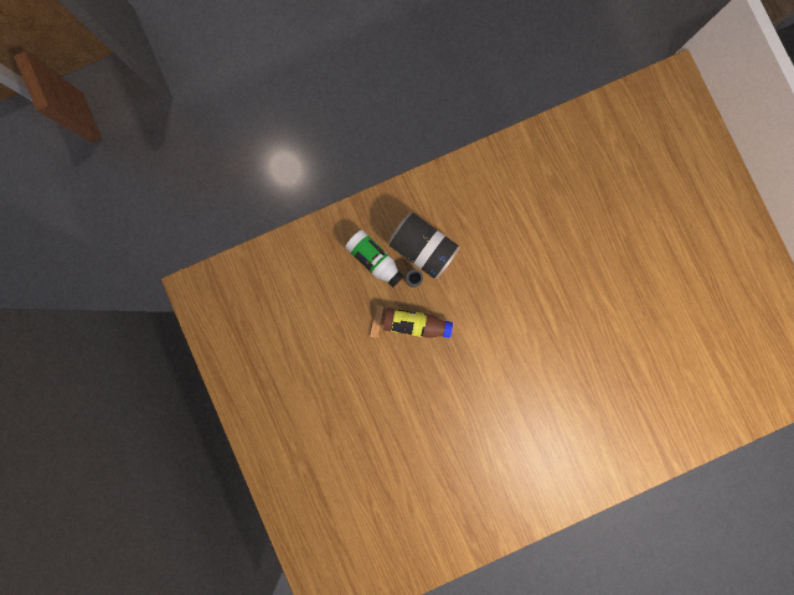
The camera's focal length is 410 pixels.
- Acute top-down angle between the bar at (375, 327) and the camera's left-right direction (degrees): 78
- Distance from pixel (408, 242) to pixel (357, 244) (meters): 0.09
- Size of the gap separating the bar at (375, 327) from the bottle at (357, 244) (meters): 0.04
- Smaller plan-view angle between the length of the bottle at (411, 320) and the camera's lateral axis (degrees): 10
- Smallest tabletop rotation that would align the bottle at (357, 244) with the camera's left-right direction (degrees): 44
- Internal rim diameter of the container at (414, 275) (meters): 0.02
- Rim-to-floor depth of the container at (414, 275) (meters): 0.03
